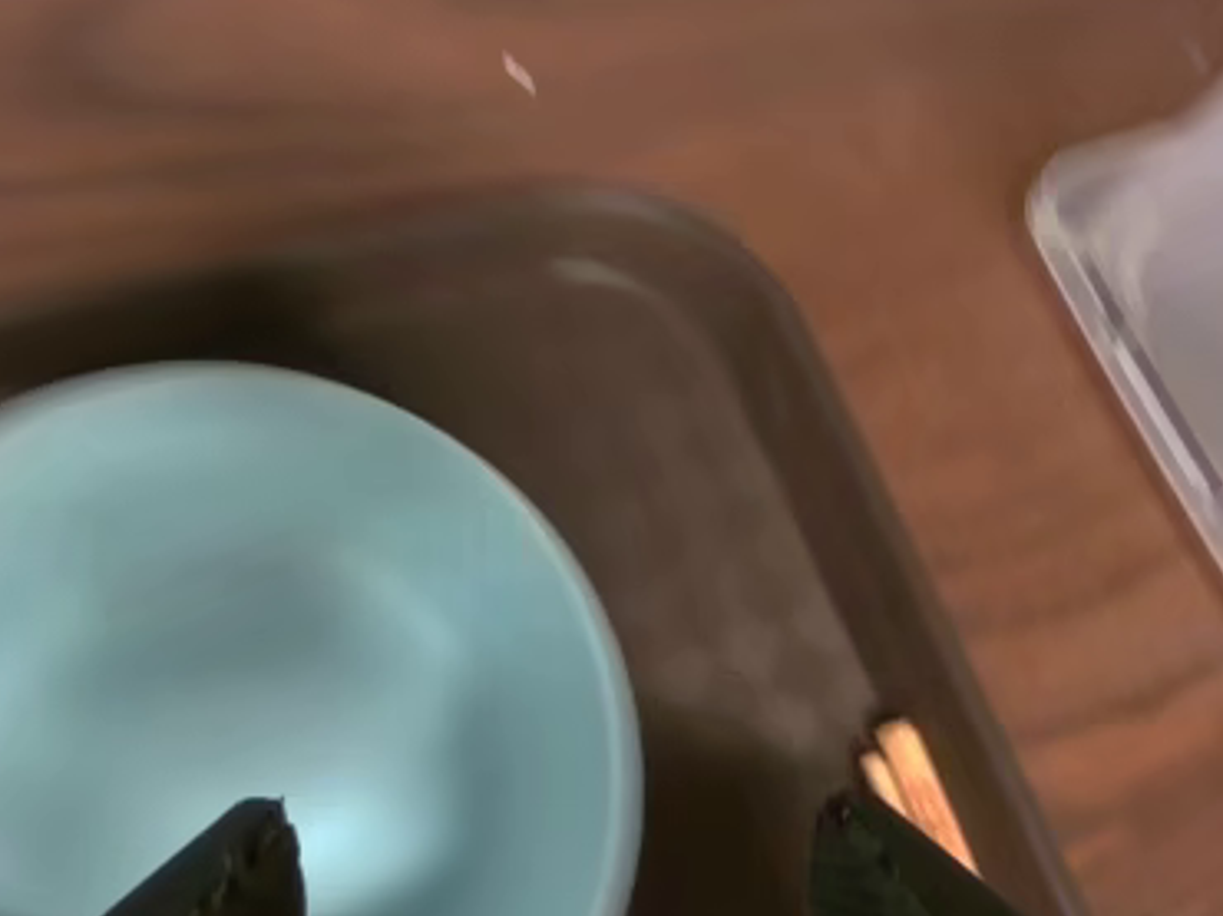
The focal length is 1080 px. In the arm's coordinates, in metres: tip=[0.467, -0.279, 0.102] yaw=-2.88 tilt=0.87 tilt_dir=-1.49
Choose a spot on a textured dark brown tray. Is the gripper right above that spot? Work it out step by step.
Textured dark brown tray: at (563, 319)
Spot straight below the gripper: (409, 888)
Gap right in the image: about 0.028 m
Gap up in the image: about 0.118 m
Image right, in the arm's axes = (cos(yaw), sin(yaw)) = (cos(-2.88), sin(-2.88)) = (-0.966, -0.259)
Image up, in the arm's axes = (-sin(yaw), cos(yaw)) = (0.259, -0.966)
Move = gap right * image right + gap up * image up = 0.028 * (-0.966, -0.259) + 0.118 * (0.259, -0.966) = (0.004, -0.121) m
Goal = tip + move = (0.467, -0.279) + (0.004, -0.121) = (0.471, -0.400) m
Distance to move = sqrt(0.004^2 + (-0.121)^2) = 0.121 m
Lined up (within 0.02 m)? 0.121 >= 0.02, so no
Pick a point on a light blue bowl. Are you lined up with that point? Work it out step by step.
Light blue bowl: at (193, 593)
Spot straight below the gripper: (409, 888)
Gap right in the image: about -0.042 m
Gap up in the image: about 0.049 m
Image right, in the arm's axes = (cos(yaw), sin(yaw)) = (cos(-2.88), sin(-2.88)) = (-0.966, -0.259)
Image up, in the arm's axes = (-sin(yaw), cos(yaw)) = (0.259, -0.966)
Move = gap right * image right + gap up * image up = -0.042 * (-0.966, -0.259) + 0.049 * (0.259, -0.966) = (0.053, -0.036) m
Goal = tip + move = (0.467, -0.279) + (0.053, -0.036) = (0.520, -0.315) m
Distance to move = sqrt(0.053^2 + (-0.036)^2) = 0.064 m
Lined up (within 0.02 m)? 0.064 >= 0.02, so no
